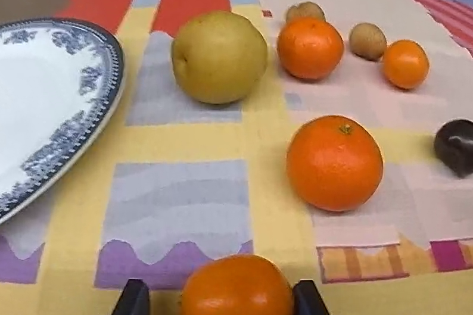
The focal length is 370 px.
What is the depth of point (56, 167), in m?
0.144
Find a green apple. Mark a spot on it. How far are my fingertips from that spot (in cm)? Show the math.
Where the fingertips would meet: at (219, 291), depth: about 13.1 cm
Green apple: at (218, 53), depth: about 16.0 cm
Forward = object depth - fingertip depth = 16.0 - 13.1 = 2.9 cm
Right of the fingertips: about 0.0 cm
Down from the fingertips: about -10.0 cm
Straight-line distance = sqrt(forward^2 + right^2 + down^2) = sqrt(2.9^2 + 0.0^2 + (-10.0)^2) = 10.4 cm
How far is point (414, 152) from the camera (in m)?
0.175
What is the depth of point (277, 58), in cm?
22.1
